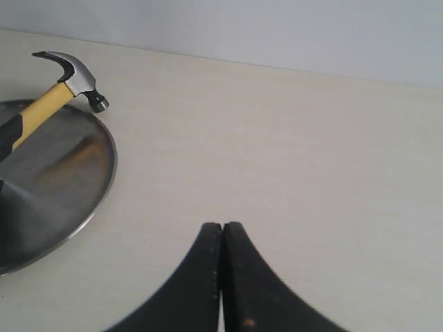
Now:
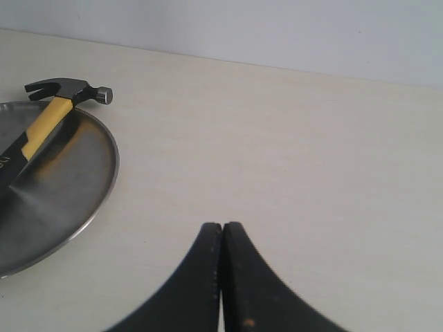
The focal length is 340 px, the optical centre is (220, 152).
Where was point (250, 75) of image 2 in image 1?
[249, 76]
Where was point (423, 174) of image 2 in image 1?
[423, 175]
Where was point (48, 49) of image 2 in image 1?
[47, 50]
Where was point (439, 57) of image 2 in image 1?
[439, 59]
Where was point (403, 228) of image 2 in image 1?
[403, 229]
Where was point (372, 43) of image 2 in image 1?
[371, 45]
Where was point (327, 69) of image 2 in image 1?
[326, 71]
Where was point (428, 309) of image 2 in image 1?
[429, 310]
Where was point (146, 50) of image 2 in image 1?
[146, 51]
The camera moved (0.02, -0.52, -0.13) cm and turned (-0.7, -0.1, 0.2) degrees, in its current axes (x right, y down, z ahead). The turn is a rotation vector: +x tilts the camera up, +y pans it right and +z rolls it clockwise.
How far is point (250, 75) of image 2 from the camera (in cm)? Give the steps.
In image 1: (249, 76)
Lens distortion: small
With the camera's turn undone = (249, 76) rotated by (0.7, 0.1, -0.2) degrees = (249, 72)
Disparity in y = 72 - 75 = -3 px, too small to triangulate
Estimated depth ≈ 58.8 cm
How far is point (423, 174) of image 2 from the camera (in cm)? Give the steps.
In image 1: (423, 175)
Lens distortion: small
With the camera's turn undone = (423, 175) rotated by (0.7, 0.1, -0.2) degrees = (424, 170)
Disparity in y = 170 - 174 = -4 px, too small to triangulate
Estimated depth ≈ 45.6 cm
